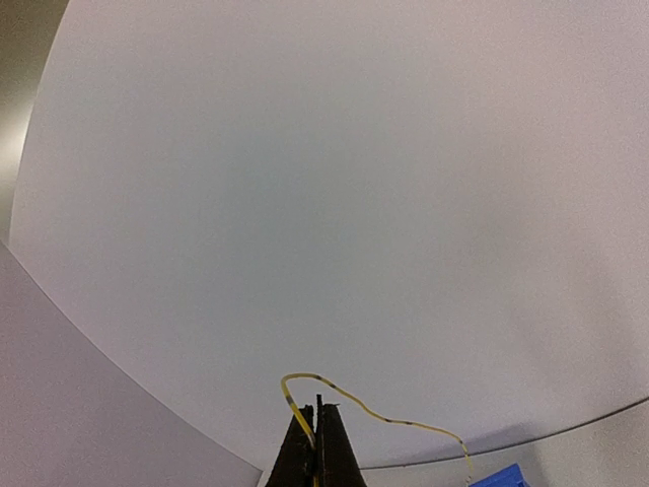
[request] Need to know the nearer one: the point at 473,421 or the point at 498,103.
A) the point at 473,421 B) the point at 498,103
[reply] B
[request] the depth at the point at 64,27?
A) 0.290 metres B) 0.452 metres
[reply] A
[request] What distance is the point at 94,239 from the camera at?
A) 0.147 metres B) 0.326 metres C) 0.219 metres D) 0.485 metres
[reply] D
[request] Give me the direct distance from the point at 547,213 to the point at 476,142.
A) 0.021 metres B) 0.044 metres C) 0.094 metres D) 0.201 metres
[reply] C
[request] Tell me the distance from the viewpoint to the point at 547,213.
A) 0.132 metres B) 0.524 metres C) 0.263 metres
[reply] C
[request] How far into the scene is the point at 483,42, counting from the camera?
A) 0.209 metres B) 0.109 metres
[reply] A
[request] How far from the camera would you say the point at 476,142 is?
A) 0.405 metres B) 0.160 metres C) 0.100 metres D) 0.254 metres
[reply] D
